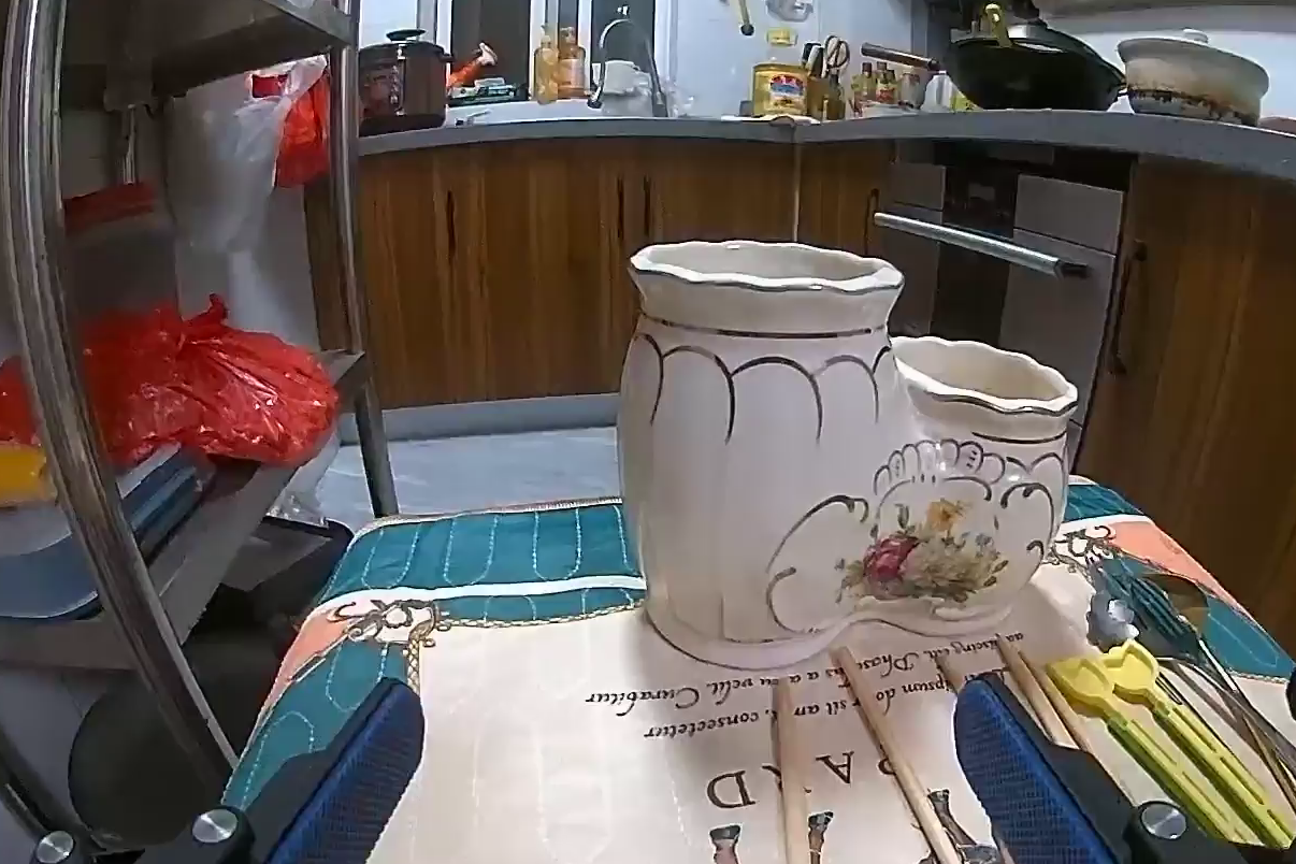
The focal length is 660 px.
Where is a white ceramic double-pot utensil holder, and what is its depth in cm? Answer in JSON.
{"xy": [819, 475], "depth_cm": 18.1}
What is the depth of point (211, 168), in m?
0.637
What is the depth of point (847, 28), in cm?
155.1
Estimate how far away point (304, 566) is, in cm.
72.0
